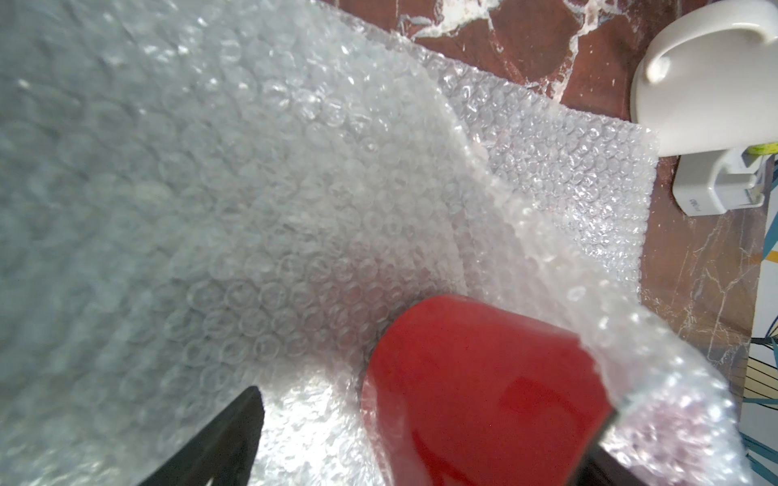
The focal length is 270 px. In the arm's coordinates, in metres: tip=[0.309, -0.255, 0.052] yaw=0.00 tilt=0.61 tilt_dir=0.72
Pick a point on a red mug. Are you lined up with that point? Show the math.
Red mug: at (484, 386)
Where the gripper would land if lowered straight down: (353, 353)
Gap right in the image: about 0.017 m
Gap up in the image: about 0.012 m, ignoring height (the point only appears below the landing spot because of the viewpoint)
Image right, in the arm's axes = (cos(yaw), sin(yaw)) = (cos(0.00), sin(0.00)) = (1.000, 0.000)
Image up, in the arm's axes = (-sin(yaw), cos(yaw)) = (0.000, 1.000)
Move = gap right * image right + gap up * image up = 0.017 * (1.000, 0.000) + 0.012 * (0.000, 1.000) = (0.017, 0.012) m
Goal = tip + move = (0.309, -0.255) + (0.017, 0.012) = (0.326, -0.243) m
Distance to move = sqrt(0.017^2 + 0.012^2) = 0.021 m
Lined up (within 0.02 m)? 0.021 >= 0.02, so no
